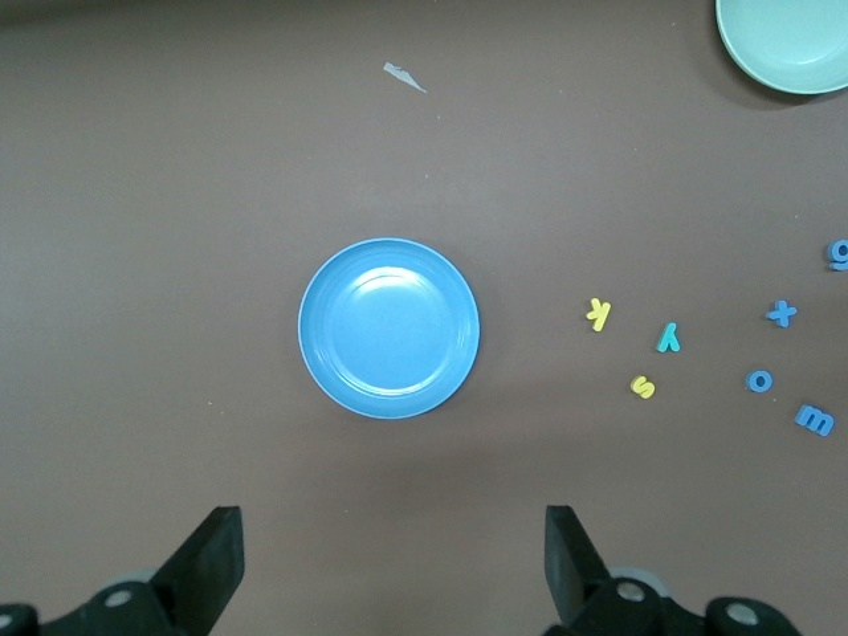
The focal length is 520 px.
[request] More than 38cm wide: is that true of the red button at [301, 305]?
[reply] Not visible.
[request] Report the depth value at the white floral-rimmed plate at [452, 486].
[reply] No white floral-rimmed plate in this image.
[request] Locate a blue plate with one point.
[reply] [390, 330]
